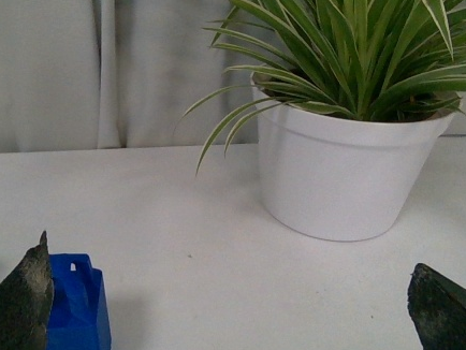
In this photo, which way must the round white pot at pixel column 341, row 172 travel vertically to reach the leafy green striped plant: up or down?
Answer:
up
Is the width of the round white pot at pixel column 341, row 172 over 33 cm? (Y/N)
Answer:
N
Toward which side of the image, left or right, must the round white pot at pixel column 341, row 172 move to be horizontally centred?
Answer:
left
